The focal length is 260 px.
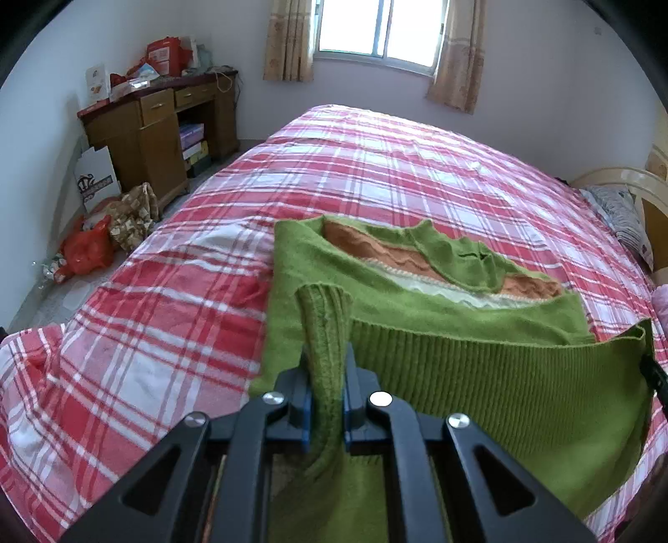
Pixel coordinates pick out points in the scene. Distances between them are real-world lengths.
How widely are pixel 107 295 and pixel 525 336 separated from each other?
424 millimetres

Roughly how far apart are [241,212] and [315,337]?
231 mm

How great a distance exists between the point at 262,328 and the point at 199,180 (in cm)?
169.5

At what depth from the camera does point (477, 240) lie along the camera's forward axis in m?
0.315

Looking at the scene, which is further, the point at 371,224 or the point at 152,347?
the point at 371,224

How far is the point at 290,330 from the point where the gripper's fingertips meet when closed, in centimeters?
3.3

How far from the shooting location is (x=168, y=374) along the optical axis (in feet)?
0.485

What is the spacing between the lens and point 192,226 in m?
0.265

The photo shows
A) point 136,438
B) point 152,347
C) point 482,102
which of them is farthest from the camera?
point 482,102

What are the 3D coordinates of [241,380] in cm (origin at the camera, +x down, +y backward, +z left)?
(6.1, -15.4, 5.4)

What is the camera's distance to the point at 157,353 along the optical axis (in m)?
0.156

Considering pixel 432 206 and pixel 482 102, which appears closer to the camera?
pixel 432 206

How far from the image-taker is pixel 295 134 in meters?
0.563

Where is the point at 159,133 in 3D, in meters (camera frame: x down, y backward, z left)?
(-0.809, -0.959, 0.871)

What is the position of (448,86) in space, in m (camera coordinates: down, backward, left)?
(-1.445, -1.250, -0.891)

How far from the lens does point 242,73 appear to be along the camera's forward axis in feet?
4.624

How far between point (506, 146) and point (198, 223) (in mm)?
2319

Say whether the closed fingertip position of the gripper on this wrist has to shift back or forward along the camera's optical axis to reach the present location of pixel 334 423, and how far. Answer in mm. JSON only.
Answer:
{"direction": "back", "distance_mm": 47}

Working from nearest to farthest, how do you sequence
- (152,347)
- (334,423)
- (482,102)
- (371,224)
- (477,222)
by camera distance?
(334,423)
(152,347)
(371,224)
(477,222)
(482,102)

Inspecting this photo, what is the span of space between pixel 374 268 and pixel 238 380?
15.0 centimetres

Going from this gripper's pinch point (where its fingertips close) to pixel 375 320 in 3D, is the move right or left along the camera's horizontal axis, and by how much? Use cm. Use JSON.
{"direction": "right", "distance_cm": 3.8}

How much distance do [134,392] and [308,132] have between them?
2.191 ft

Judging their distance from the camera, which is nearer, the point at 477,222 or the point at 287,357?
the point at 287,357

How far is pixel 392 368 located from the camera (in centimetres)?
13.5

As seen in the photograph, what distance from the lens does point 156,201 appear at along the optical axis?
1091mm

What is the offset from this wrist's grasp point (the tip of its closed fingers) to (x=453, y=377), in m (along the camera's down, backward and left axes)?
(0.019, -0.001, -0.077)

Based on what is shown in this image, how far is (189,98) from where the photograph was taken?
3.529 ft
